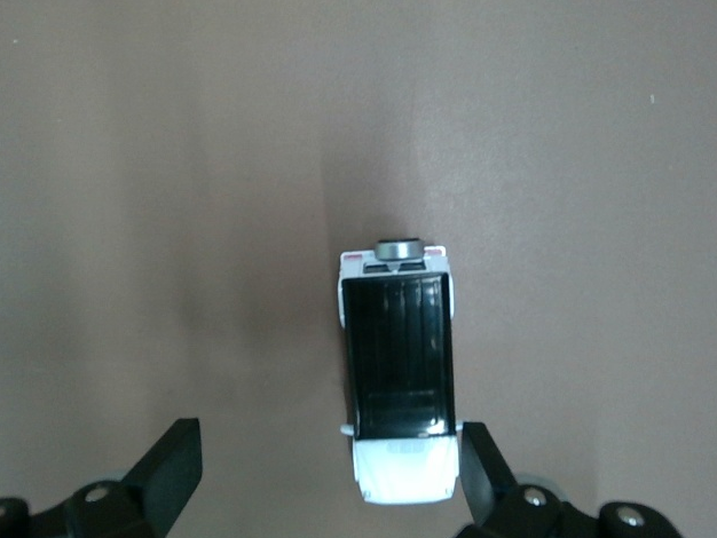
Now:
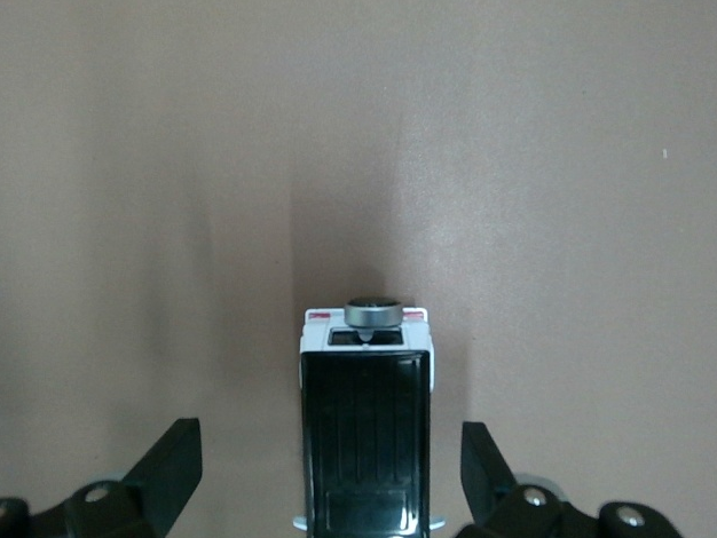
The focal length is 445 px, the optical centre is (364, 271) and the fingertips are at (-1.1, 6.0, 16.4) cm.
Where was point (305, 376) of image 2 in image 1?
[346, 300]
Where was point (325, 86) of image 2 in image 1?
[346, 59]
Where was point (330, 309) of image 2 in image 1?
[361, 251]
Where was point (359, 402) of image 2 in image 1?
[392, 318]
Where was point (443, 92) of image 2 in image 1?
[450, 57]
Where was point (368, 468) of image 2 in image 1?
[402, 373]
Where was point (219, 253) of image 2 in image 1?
[262, 211]
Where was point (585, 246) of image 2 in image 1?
[584, 187]
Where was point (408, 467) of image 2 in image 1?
[435, 372]
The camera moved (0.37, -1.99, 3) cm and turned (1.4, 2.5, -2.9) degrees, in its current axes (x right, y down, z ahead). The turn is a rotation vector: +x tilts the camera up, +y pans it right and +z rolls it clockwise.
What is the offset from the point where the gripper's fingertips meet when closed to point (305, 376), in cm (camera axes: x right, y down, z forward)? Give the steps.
Match in image 1: (346, 300)
Lens distortion: small
With the camera's turn undone = (346, 300) rotated by (-1.4, -2.5, 2.9) degrees = (325, 310)
Shift in y = 310 - 376 = -66 px
Pixels from centre = 310 - 271 = 39 px
Depth = (focal length * move down - pixels from centre * move ahead) / shift = (445 * (-1.99) - 39 * 3) / (-66) = (-885.55 - 117) / (-66) = -1002.55 / (-66) = 15.2 cm
Right of the camera = (x - centre x) * depth / focal length = (305 - 364) * 15.2 / 445 = -2.0 cm
Down from the camera = (y - centre y) * depth / focal length = (376 - 271) * 15.2 / 445 = 3.6 cm
From the fingertips = (right, down, depth) - fingertips = (-2.0, 3.6, 15.2) - (-1.1, 6.0, 16.4) = (-0.9, -2.4, -1.2) cm
Between the fingers? no
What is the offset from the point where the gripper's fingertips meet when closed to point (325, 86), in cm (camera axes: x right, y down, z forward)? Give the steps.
Match in image 1: (346, 59)
Lens distortion: small
With the camera's turn undone = (346, 59) rotated by (-1.4, -2.5, 2.9) degrees = (337, 71)
Shift in y = 71 - 86 = -15 px
Pixels from centre = 71 - 271 = -200 px
Depth = (focal length * move down - pixels from centre * move ahead) / shift = (445 * (-1.99) - (-200) * 3) / (-15) = (-885.55 - (-600)) / (-15) = -285.55 / (-15) = 19.0 cm
Right of the camera = (x - centre x) * depth / focal length = (325 - 364) * 19.0 / 445 = -1.7 cm
Down from the camera = (y - centre y) * depth / focal length = (86 - 271) * 19.0 / 445 = -7.9 cm
From the fingertips = (right, down, depth) - fingertips = (-1.7, -7.9, 19.0) - (-1.1, 6.0, 16.4) = (-0.6, -13.9, 2.6) cm
Between the fingers? no
